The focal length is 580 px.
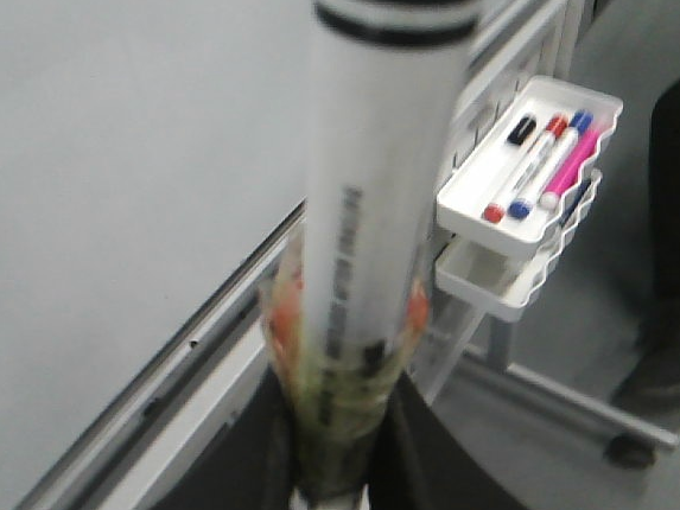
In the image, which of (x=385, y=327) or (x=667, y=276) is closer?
(x=385, y=327)

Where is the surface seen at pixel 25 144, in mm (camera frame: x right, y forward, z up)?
(-84, 157, 30)

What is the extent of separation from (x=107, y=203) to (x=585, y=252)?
1.29m

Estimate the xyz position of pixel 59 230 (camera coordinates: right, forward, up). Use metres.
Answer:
(-0.084, 0.177, 0.007)

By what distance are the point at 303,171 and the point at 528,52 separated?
0.32m

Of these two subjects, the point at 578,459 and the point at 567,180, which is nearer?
the point at 567,180

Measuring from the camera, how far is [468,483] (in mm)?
75

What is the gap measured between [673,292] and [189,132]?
3.602 ft

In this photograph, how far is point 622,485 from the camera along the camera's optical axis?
39.16 inches

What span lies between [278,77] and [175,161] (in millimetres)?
58

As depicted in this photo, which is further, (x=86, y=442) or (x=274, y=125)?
(x=274, y=125)

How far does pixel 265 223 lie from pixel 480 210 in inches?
9.79

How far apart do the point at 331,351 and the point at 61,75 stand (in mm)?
122

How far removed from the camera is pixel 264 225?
0.27 meters

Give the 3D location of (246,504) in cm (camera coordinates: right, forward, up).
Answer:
(-1.1, 6.8, -2.8)

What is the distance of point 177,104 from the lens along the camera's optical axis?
195mm

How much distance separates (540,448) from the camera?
41.32 inches

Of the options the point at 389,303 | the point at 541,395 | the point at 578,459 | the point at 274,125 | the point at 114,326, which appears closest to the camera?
the point at 389,303

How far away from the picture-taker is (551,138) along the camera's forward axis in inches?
20.37

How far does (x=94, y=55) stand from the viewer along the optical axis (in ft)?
0.54

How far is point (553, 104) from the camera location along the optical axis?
21.76 inches

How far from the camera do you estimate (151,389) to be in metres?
0.24

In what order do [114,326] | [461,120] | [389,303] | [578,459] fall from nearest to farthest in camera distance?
[389,303] < [114,326] < [461,120] < [578,459]
